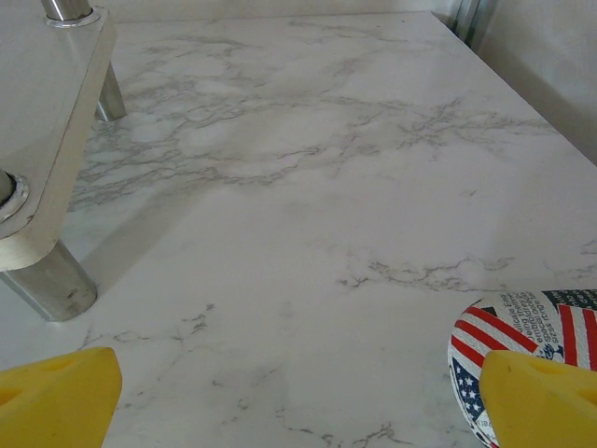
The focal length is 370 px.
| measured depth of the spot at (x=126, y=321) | 16.7 centimeters |
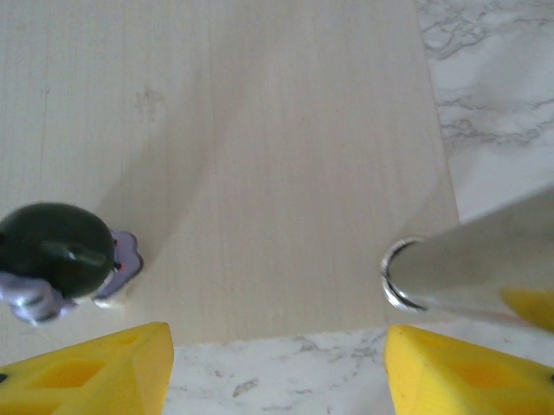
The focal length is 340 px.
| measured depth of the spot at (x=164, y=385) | 8.9 centimeters |
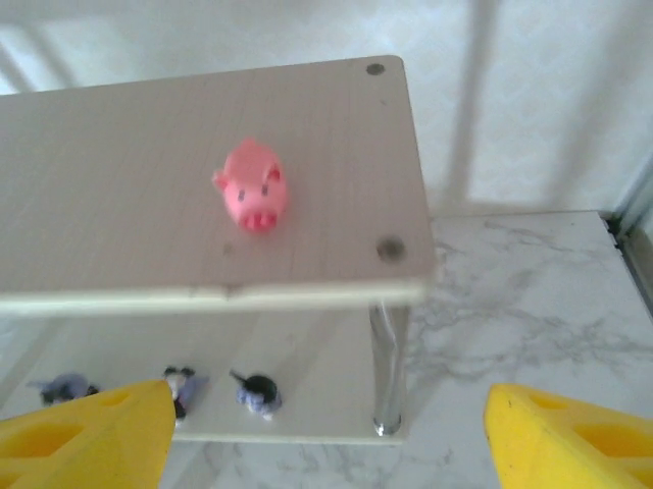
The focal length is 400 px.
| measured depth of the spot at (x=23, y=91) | 48.6 centimeters |
